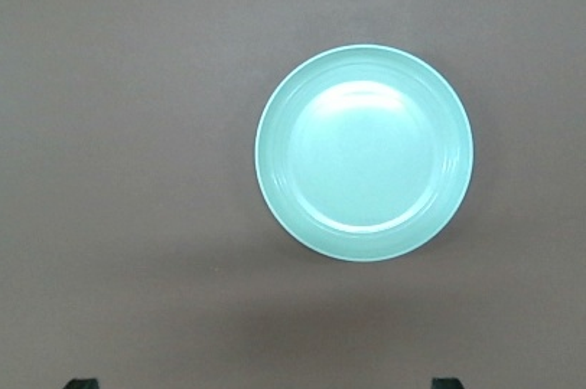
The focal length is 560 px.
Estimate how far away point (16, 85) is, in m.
0.54
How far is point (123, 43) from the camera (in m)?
0.53
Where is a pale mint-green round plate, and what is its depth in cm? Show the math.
Location: (363, 137)
Edges: (256, 152), (472, 152)
Size in the image = 472 - 256 = 216 px
Actual size ~ 19.8 cm
Distance = focal length * actual size / size in the image = 560 * 19.8 / 216 = 51.3 cm
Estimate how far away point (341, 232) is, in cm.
53.1
